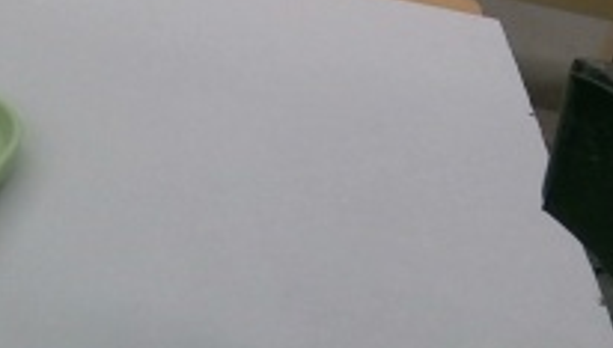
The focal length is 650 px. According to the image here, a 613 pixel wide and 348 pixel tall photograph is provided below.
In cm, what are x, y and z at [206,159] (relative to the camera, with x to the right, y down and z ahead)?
(-3.9, -0.6, 24.6)

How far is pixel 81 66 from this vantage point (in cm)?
28.5

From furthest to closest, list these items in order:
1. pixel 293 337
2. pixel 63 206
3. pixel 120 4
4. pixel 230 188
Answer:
1. pixel 120 4
2. pixel 230 188
3. pixel 63 206
4. pixel 293 337

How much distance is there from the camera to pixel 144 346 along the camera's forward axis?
176mm

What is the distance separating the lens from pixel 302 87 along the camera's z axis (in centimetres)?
30.4

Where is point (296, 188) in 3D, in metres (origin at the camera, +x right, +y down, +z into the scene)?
(-0.005, 0.005, 0.242)

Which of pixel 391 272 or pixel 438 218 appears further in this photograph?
pixel 438 218

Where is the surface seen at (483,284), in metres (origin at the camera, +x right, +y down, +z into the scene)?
(0.055, 0.034, 0.220)

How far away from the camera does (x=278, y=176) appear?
246mm

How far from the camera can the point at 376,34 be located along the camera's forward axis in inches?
14.36

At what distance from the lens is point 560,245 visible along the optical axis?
0.796 ft

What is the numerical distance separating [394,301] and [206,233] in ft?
0.21

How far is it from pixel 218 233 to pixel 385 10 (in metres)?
0.23

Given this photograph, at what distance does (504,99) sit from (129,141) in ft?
0.60

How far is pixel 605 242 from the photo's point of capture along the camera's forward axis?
0.09 metres

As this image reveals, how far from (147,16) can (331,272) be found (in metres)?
0.20

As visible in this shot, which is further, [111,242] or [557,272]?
[557,272]

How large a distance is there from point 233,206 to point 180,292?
4.4 centimetres

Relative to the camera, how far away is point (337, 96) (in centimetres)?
30.2

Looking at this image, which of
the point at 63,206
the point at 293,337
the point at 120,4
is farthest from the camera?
the point at 120,4

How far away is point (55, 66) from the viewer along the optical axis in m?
0.28

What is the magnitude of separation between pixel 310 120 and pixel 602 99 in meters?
0.20

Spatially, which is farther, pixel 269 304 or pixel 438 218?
pixel 438 218
